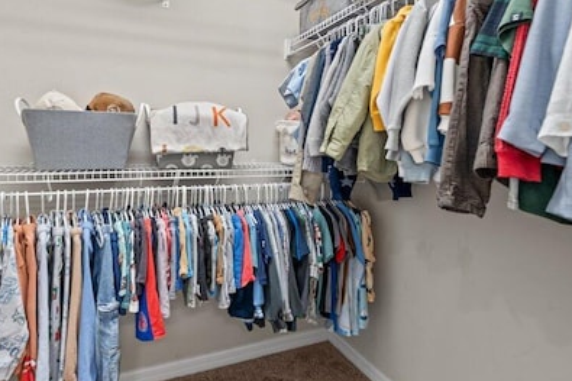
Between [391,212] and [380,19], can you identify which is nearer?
[380,19]

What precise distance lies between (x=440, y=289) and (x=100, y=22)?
191 centimetres

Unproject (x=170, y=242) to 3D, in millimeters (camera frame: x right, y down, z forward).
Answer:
(-459, 192, 1298)

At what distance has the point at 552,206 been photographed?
733 millimetres

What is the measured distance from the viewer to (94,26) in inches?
55.6

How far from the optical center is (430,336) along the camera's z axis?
1.64m

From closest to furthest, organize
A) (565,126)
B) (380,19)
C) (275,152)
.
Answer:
(565,126) → (380,19) → (275,152)

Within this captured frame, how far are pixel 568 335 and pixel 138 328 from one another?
138 centimetres

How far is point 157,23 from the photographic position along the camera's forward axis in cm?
155

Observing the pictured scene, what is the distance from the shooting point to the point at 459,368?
1535 millimetres

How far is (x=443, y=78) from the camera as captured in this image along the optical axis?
883mm

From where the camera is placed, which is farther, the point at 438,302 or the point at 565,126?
the point at 438,302

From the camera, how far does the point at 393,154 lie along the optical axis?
1060 mm

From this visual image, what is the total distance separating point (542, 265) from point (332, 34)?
1149mm

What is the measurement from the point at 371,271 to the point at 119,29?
1.71m

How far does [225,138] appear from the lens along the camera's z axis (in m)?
1.49

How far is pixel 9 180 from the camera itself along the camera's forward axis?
124cm

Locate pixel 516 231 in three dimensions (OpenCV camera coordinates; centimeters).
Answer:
(74, 12, 128)

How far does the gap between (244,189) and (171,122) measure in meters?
0.56

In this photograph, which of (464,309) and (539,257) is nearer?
(539,257)

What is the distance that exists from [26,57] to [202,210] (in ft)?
3.42

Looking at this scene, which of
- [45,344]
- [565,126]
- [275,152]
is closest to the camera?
[565,126]

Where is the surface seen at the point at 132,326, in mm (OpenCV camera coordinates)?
(-785, 666, 1711)
